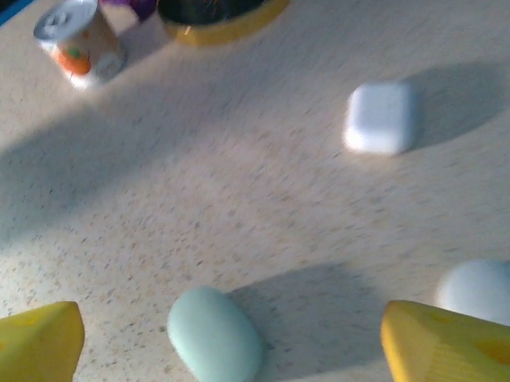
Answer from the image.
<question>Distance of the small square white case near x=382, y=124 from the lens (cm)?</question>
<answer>23.1 centimeters</answer>
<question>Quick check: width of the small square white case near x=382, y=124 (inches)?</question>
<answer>1.8 inches</answer>
